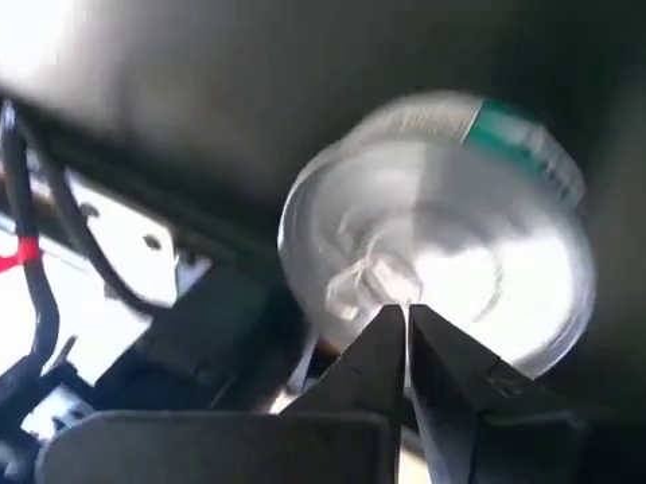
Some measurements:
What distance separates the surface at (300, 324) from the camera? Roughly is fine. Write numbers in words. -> seventeen centimetres
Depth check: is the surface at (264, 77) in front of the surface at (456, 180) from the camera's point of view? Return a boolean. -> false
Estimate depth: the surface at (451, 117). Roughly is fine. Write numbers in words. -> ten centimetres
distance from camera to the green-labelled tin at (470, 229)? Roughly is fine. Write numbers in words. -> ten centimetres
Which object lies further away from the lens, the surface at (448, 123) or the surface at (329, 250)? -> the surface at (329, 250)
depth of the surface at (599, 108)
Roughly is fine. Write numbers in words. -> ten centimetres
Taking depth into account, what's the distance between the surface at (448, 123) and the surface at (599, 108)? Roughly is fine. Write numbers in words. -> four centimetres
